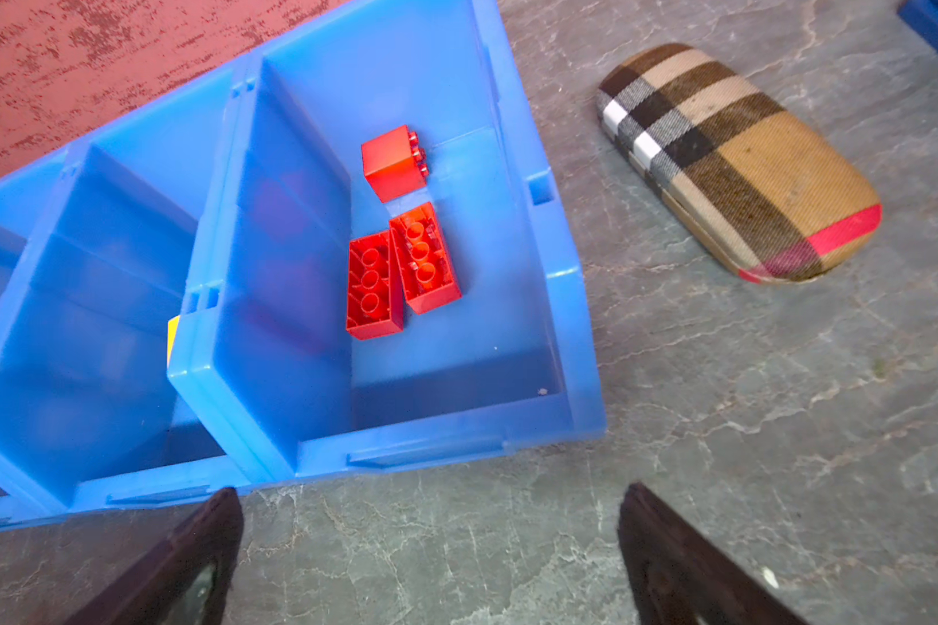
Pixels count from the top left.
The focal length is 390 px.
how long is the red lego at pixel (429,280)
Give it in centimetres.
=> 6.8 cm.
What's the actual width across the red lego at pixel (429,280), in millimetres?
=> 32 mm.
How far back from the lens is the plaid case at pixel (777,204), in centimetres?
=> 17.9 cm.
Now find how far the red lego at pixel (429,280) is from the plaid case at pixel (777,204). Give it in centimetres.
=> 17.3 cm.
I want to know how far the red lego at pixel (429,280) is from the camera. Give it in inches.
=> 9.2 in.
